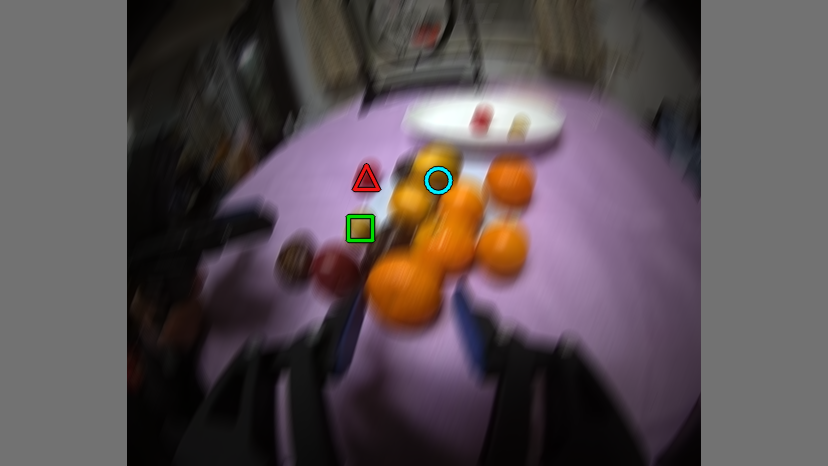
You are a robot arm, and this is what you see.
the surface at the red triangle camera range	24 centimetres
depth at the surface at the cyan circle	18 centimetres
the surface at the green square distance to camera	18 centimetres
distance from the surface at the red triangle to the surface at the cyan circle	10 centimetres
